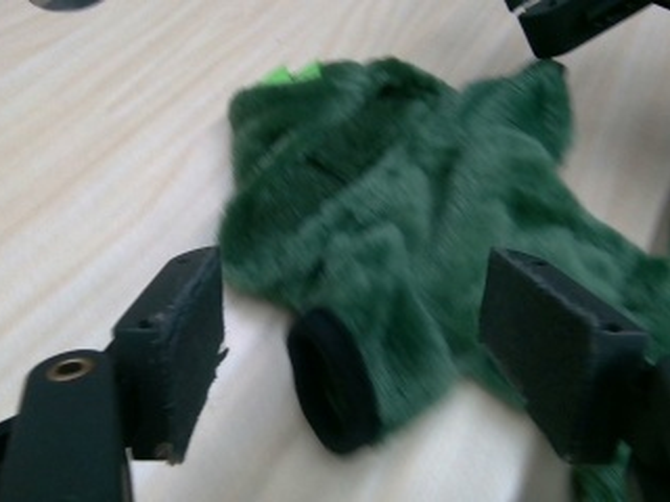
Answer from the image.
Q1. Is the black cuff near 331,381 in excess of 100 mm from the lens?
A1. Yes

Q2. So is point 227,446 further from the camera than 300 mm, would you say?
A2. No

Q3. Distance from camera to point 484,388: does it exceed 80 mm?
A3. Yes

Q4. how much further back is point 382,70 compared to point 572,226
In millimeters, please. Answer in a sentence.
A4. Point 382,70 is farther by 44 mm.

